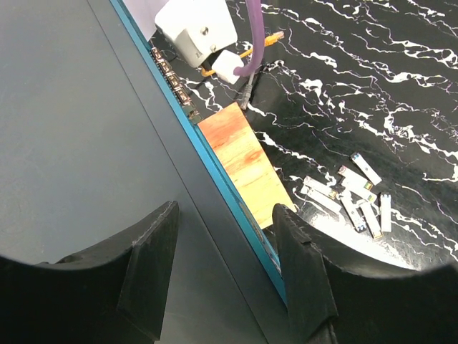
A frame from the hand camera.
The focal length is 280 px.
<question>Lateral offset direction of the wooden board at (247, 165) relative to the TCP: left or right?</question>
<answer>right</answer>
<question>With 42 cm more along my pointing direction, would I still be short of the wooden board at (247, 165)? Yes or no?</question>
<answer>no</answer>
